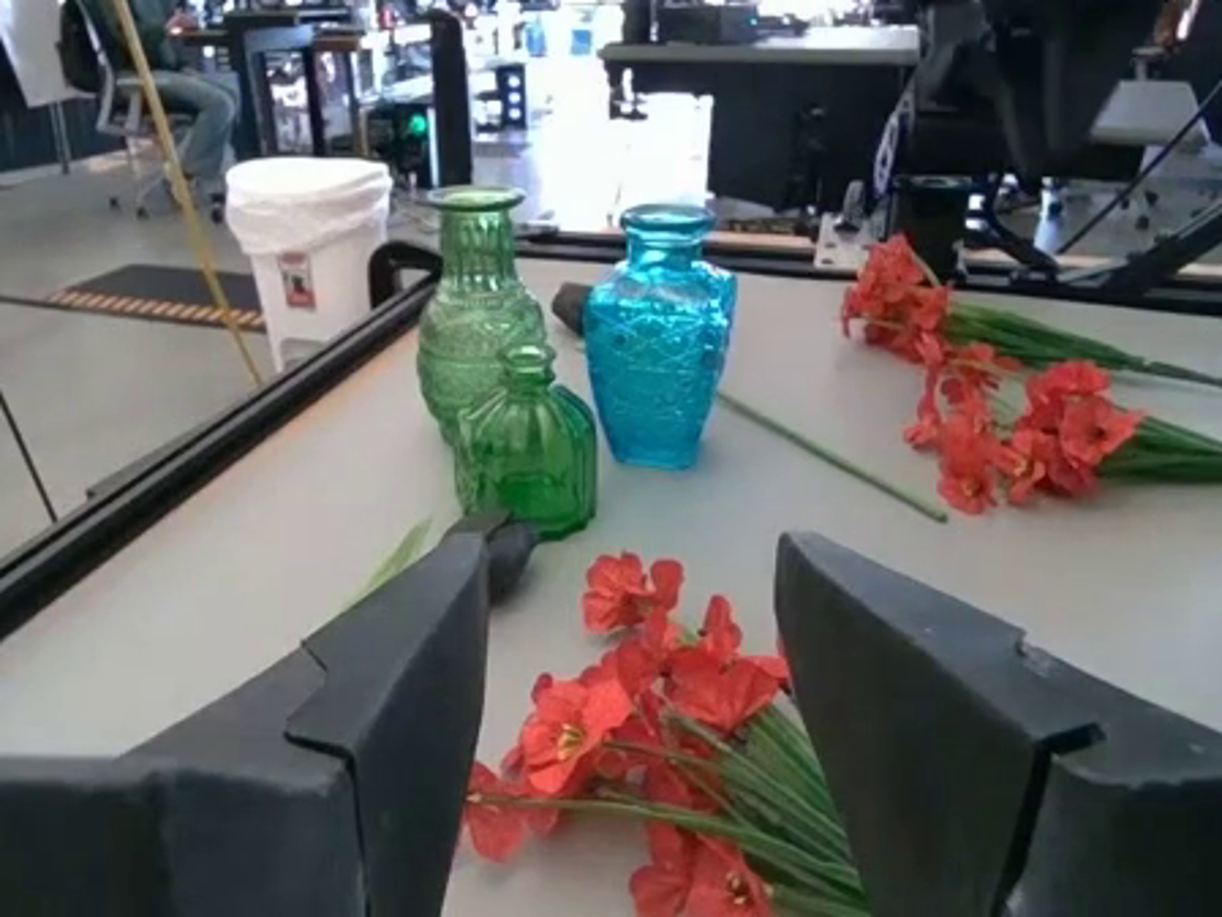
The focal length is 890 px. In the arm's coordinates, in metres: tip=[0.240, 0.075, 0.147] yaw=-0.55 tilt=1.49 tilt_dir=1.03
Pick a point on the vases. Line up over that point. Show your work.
Vases: pixel (659, 376)
Going straight down, the gripper lands: below the picture
Gap right in the picture ≈ 0.039 m
Gap up in the picture ≈ 0.315 m
Picture right, in the arm's axes = (cos(yaw), sin(yaw)) = (cos(-0.55), sin(-0.55)) = (0.853, -0.523)
Picture up, in the arm's axes = (-sin(yaw), cos(yaw)) = (0.523, 0.853)
Move = gap right * picture right + gap up * picture up = 0.039 * (0.853, -0.523) + 0.315 * (0.523, 0.853) = (0.198, 0.248) m
Goal = tip + move = (0.240, 0.075) + (0.198, 0.248) = (0.438, 0.323) m
Length of the move = sqrt(0.198^2 + 0.248^2) = 0.317 m
Already lined up (within 0.02 m)? 0.317 >= 0.02, so no
